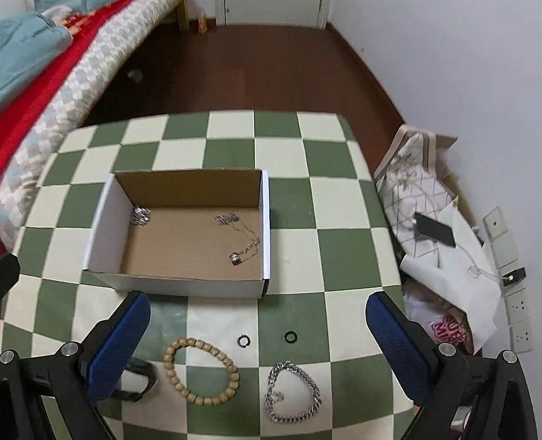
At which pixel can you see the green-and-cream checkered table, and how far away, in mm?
(335,194), 343 mm

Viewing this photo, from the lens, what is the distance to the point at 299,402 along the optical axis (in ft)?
0.71

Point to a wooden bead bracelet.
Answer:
[201, 371]

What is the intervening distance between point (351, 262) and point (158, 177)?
0.789 ft

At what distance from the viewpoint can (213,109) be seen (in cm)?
107.4

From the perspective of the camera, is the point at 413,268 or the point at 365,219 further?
the point at 413,268

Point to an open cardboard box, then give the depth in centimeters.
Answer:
(112, 274), 19.7 centimeters

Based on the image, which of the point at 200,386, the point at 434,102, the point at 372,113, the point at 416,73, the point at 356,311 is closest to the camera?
the point at 200,386

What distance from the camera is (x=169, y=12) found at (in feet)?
3.53

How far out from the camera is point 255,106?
1.10 metres

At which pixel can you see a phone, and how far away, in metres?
[434, 230], 0.604 metres

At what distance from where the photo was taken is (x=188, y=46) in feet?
4.72

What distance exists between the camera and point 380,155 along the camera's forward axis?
102.7 cm

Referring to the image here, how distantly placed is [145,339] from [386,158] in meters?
0.75

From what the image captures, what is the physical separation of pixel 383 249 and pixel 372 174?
0.74 metres

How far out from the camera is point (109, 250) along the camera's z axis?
24.3 centimetres

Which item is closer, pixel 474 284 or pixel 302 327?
pixel 302 327

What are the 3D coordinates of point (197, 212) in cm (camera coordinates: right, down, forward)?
(-9.0, -0.9, 31.1)

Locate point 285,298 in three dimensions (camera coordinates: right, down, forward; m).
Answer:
(0.016, 0.084, 0.270)

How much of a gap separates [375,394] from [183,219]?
0.999 feet

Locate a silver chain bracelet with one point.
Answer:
[293, 392]

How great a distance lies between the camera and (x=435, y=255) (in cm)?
56.9

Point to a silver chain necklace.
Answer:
[246, 252]
